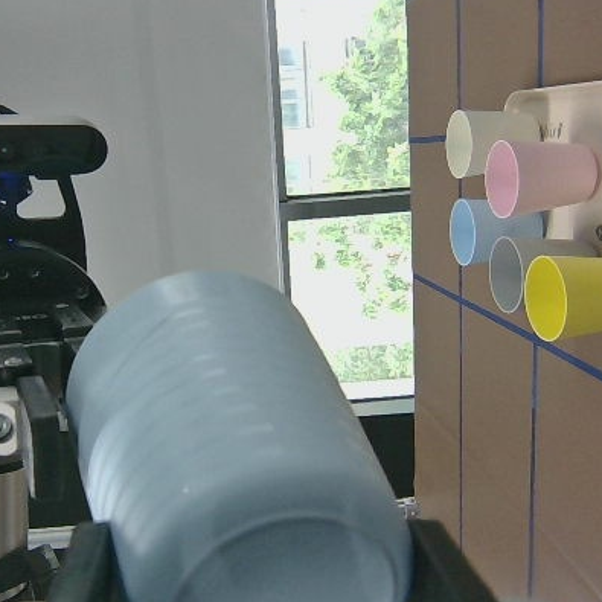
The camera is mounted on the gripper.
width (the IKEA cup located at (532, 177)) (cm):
6.5
